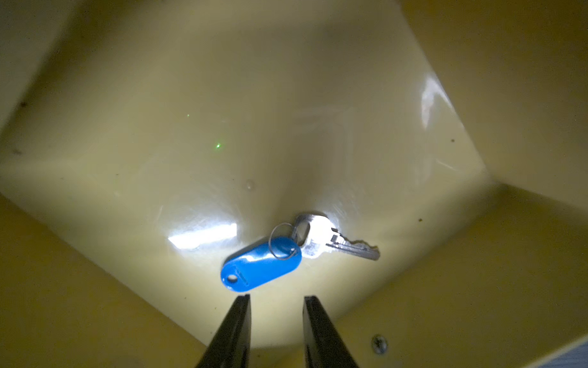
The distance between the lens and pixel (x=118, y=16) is 0.081 m.
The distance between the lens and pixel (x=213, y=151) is 0.100 m.
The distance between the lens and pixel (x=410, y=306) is 0.118 m.
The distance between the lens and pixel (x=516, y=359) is 0.085 m.
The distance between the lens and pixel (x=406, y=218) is 0.119 m.
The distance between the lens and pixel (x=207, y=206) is 0.110 m.
